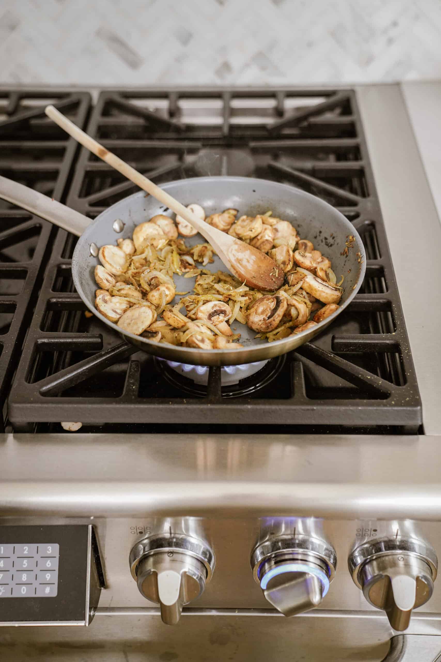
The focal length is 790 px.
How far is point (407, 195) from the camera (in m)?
0.828
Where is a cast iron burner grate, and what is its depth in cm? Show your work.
Location: (306, 376)
Edge pixels: (104, 429), (356, 101)
Size in the image = √((356 - 104)² + (429 - 101)²) = 414 px
Actual size ≈ 36.2 cm
Distance from the camera = focal length × actual size / size in the image = 790 × 36.2 / 414 = 69.1 cm
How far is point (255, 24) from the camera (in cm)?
95.4
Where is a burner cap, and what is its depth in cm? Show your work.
Location: (229, 376)
Edge pixels: (164, 376), (278, 374)
Size in the image = √((278 - 164)² + (376 - 374)²) = 114 px
Actual size ≈ 9.6 cm
Distance from the camera = focal length × actual size / size in the image = 790 × 9.6 / 114 = 66.5 cm
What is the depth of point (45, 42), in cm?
97.7
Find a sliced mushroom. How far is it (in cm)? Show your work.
Location: (320, 288)
Edge pixels: (302, 270), (339, 300)
Size in the image = √((339 - 302)² + (300 - 270)²) = 48 px
Actual size ≈ 4.0 cm
Distance from the camera = focal length × actual size / size in the image = 790 × 4.0 / 48 = 65.8 cm
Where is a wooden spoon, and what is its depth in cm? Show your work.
Location: (219, 240)
Edge pixels: (45, 109), (279, 286)
Size in the image = √((279 - 45)² + (286 - 109)²) = 293 px
Actual size ≈ 27.1 cm
Distance from the camera = focal length × actual size / size in the image = 790 × 27.1 / 293 = 73.1 cm
